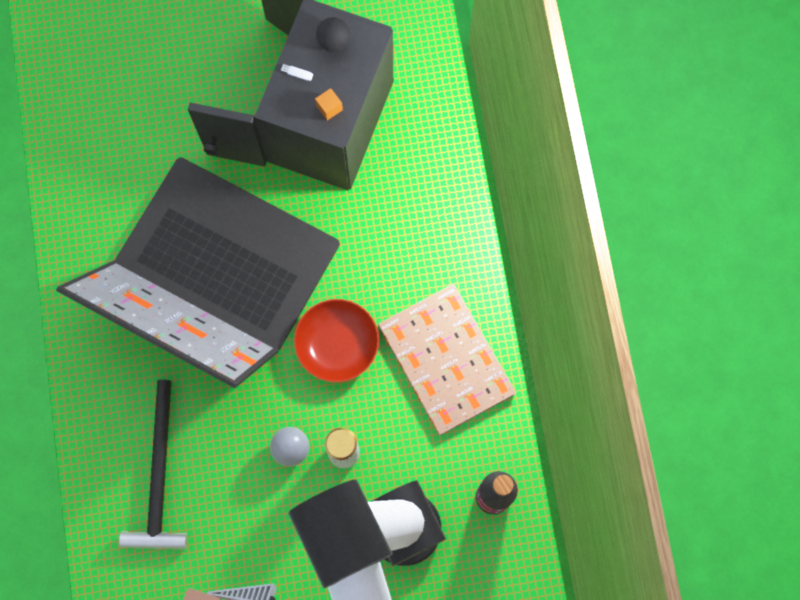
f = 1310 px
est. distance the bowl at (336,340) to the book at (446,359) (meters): 0.2
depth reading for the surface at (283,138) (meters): 2.2
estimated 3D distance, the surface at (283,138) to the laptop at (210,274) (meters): 0.3
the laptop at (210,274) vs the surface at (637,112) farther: surface at (637,112)
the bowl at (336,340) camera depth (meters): 2.3
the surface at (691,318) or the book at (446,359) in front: book at (446,359)
